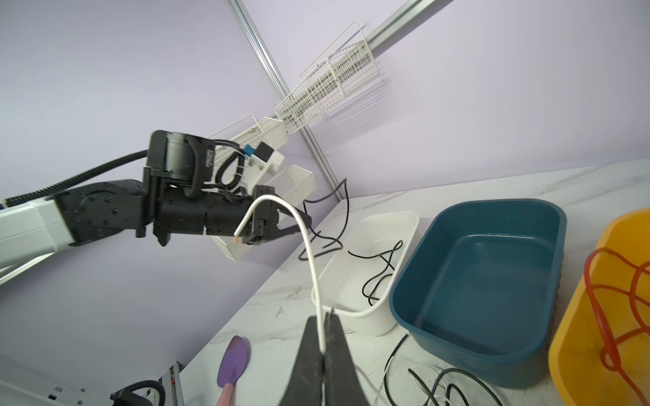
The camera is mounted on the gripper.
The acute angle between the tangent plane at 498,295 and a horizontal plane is 2°.
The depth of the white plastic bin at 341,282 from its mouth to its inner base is 6.3cm.
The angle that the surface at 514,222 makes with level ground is 77°.
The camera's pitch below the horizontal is 18°.
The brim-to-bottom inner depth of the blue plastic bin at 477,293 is 6.5cm.
